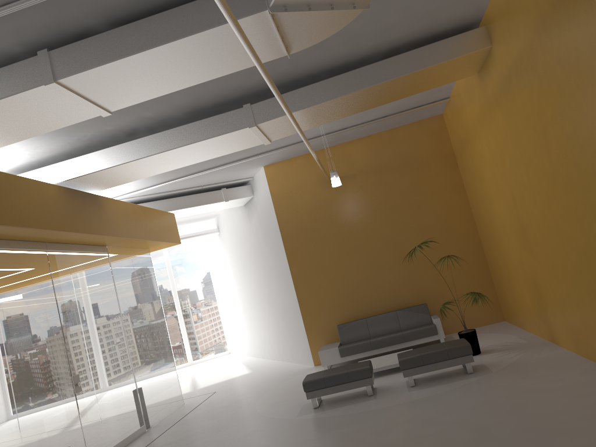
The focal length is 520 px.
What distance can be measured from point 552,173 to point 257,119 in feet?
12.3

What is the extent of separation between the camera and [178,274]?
18364 millimetres

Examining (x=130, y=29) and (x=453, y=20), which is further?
(x=453, y=20)

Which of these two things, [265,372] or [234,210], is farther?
[234,210]

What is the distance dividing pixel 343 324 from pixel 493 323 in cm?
304

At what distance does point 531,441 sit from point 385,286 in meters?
6.58

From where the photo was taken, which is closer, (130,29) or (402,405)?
(130,29)

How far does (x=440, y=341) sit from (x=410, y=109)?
4473 millimetres

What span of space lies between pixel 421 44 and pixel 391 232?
4743 millimetres

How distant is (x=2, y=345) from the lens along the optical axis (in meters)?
6.19

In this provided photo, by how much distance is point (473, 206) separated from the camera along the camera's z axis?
10499 mm

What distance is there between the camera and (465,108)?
8936 millimetres

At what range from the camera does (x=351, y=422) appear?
625 centimetres

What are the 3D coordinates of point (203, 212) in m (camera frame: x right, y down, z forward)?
(-2.37, -0.28, 12.91)

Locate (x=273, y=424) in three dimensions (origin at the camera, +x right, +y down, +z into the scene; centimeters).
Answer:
(-34, 277, 714)

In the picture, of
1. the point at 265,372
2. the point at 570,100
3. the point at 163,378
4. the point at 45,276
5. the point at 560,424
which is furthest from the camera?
the point at 265,372

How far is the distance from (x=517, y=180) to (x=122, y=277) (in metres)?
6.86

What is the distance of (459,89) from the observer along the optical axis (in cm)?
898

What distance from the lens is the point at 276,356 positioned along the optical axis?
44.0 ft

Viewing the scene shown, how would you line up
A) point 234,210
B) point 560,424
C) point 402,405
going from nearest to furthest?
point 560,424
point 402,405
point 234,210

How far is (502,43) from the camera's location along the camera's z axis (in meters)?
6.27

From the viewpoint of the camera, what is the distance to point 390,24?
6210 mm

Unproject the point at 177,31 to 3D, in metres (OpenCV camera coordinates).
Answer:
(-1.06, -1.70, 4.55)
